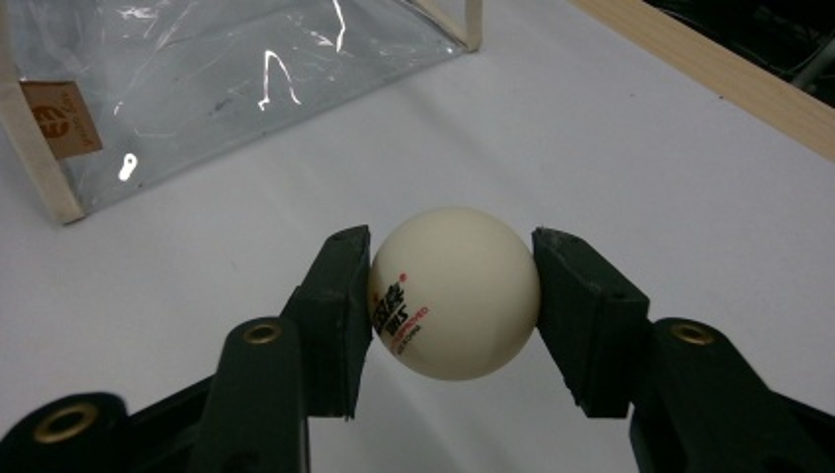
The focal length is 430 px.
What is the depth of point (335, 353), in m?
0.071
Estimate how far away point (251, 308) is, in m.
0.173
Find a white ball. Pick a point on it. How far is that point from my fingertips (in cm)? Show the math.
Where the fingertips would meet: pixel (450, 261), depth ≈ 11.2 cm
White ball: pixel (453, 292), depth ≈ 7.3 cm
Forward = object depth - fingertip depth = 7.3 - 11.2 = -3.9 cm
Right of the fingertips ≈ -0.2 cm
Down from the fingertips ≈ 0.3 cm
Total distance = sqrt(forward^2 + right^2 + down^2) = sqrt((-3.9)^2 + (-0.2)^2 + 0.3^2) = 3.9 cm
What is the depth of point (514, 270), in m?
0.080
